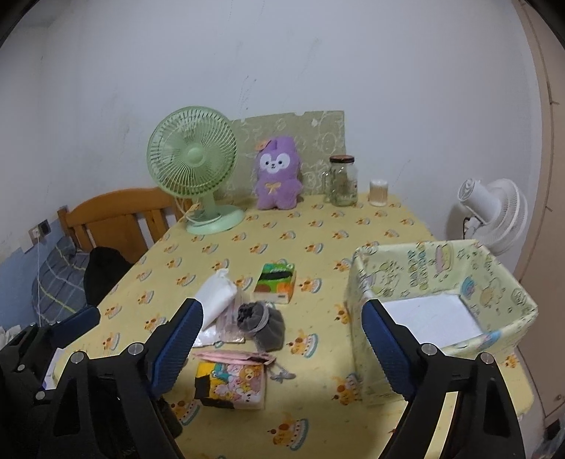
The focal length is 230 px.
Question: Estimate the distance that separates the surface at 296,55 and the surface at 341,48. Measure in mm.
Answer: 145 millimetres

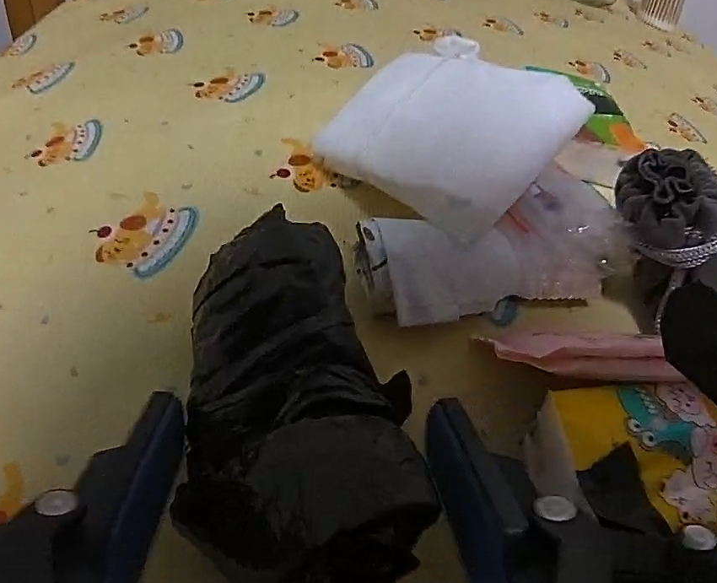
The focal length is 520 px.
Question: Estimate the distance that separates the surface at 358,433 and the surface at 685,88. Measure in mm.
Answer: 433 millimetres

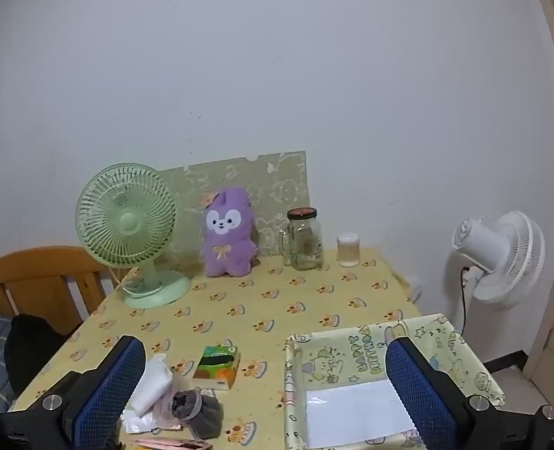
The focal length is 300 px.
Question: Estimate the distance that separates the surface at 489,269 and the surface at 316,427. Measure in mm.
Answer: 661 millimetres

